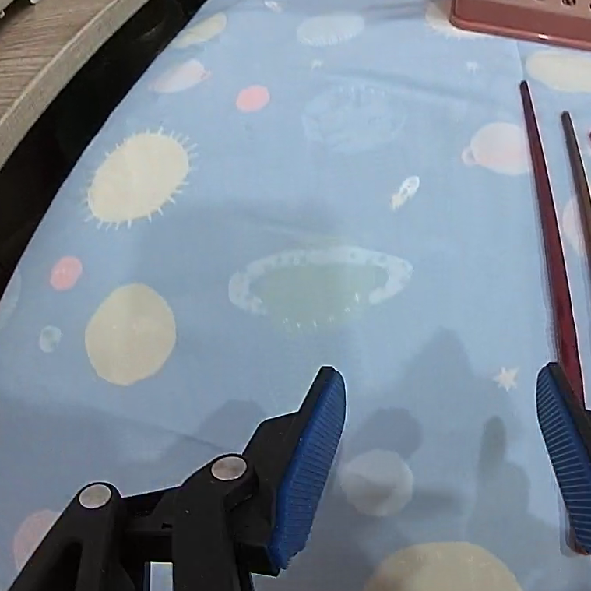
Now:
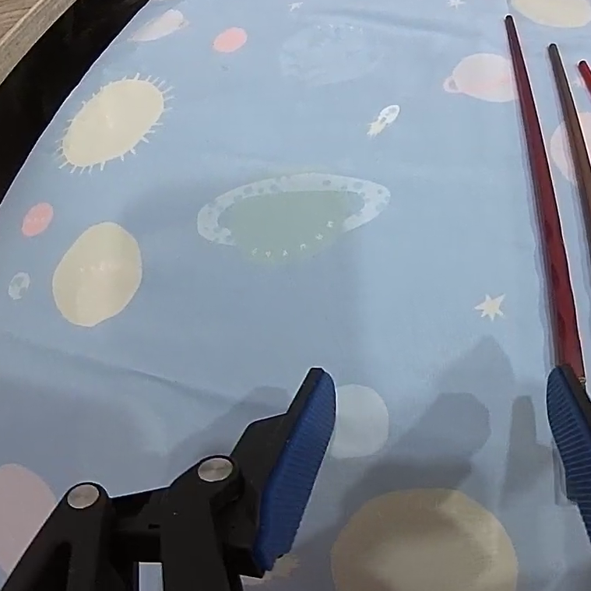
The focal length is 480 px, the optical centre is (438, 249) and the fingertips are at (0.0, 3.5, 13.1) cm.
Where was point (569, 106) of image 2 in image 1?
[581, 178]
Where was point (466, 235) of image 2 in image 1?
[483, 310]
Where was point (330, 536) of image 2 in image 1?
[356, 584]
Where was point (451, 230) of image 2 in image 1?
[469, 305]
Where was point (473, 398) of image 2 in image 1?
[487, 462]
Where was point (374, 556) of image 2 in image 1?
out of view
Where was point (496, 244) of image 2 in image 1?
[511, 318]
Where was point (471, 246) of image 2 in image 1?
[488, 321]
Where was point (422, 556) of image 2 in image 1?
out of view
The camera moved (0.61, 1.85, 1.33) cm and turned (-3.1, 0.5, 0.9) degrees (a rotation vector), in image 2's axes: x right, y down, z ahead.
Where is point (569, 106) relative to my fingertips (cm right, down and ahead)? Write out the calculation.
Same point in image 1: (581, 178)
Lens distortion: too large to triangulate
Depth by eye ≈ 20.9 cm
Right of the camera ≈ 6.0 cm
Down from the camera ≈ -6.6 cm
Offset = (right, down, depth) - fingertips = (6.0, -6.6, 20.9) - (0.0, 3.5, 13.1) = (6.0, -10.1, 7.8) cm
Between the fingers? no
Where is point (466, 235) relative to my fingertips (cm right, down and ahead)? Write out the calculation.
Same point in image 1: (483, 310)
Lens distortion: small
Without the rotation = (483, 310) rotated by (3.1, -0.5, -0.9) degrees = (479, 283)
Parallax in y = 283 - 235 = 48 px
Pixels from centre = 283 - 249 = 34 px
Depth = (focal length * move down - pixels from centre * move ahead) / parallax = (480 * 1.85 - 34 * 1.33) / 48 = (888 - 45.22) / 48 = 842.78 / 48 = 17.6 cm
Right of the camera = (x - centre x) * depth / focal length = (466 - 438) * 17.6 / 480 = 1.0 cm
Down from the camera = (y - centre y) * depth / focal length = (235 - 249) * 17.6 / 480 = -0.5 cm
Offset = (right, down, depth) - fingertips = (1.0, -0.5, 17.6) - (0.0, 3.5, 13.1) = (1.0, -4.0, 4.5) cm
Between the fingers? no
